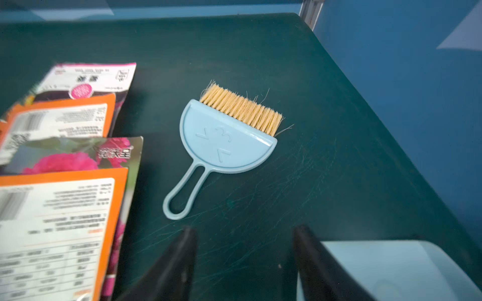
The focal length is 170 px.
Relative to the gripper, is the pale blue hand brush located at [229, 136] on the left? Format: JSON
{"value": true}
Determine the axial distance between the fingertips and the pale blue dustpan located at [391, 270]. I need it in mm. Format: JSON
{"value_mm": 28}
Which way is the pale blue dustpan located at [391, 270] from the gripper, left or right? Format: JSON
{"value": "right"}
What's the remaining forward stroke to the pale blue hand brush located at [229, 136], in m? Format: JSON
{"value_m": 0.128}
